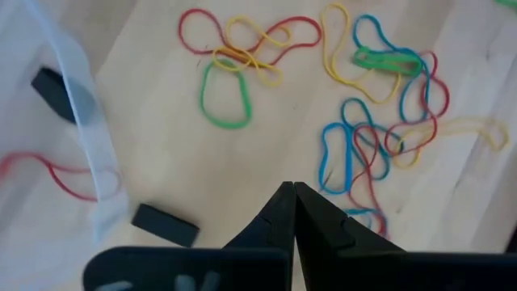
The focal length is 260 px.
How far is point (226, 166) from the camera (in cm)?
25.1
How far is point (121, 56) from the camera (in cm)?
23.7
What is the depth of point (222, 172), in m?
0.250
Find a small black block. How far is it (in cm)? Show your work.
Location: (170, 227)
Edge pixels: (136, 213), (194, 238)
Size in pixels = sqrt((194 - 136)^2 + (238 - 213)^2) = 63 px
Real size ≈ 5.6 cm
Depth = focal length * real size / size in pixels = 260 * 5.6 / 63 = 23.1 cm
